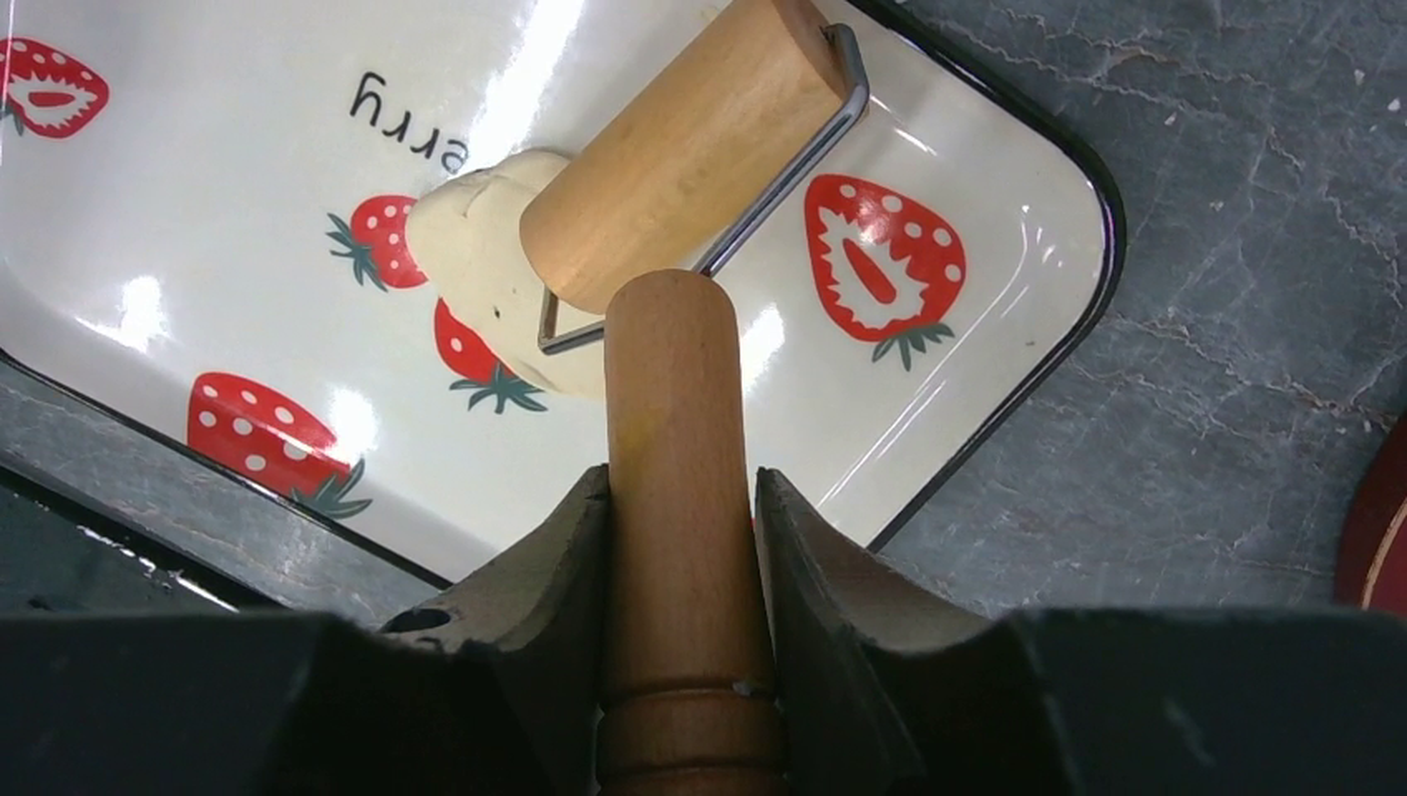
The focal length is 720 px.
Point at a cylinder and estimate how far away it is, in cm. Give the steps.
Position in the image: (681, 161)
Endpoints: (635, 100), (744, 209)
Size in pixels = sqrt((744 - 635)^2 + (209 - 100)^2) = 154 px
Real size ≈ 3.8 cm
Distance from the camera = focal length * real size / size in pixels = 720 * 3.8 / 154 = 17.8 cm
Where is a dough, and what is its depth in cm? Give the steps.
Position in the image: (462, 224)
Endpoints: (481, 172), (521, 377)
Size in pixels = sqrt((521 - 481)^2 + (377 - 172)^2) = 209 px
Real size ≈ 7.2 cm
Distance from the camera = focal length * real size / size in pixels = 720 * 7.2 / 209 = 24.8 cm
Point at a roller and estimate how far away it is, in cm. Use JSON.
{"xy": [569, 224], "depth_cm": 18.9}
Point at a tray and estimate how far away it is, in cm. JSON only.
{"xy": [231, 133], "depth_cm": 23.5}
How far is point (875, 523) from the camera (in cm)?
27.2
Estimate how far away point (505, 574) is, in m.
0.09
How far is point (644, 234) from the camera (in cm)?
18.5
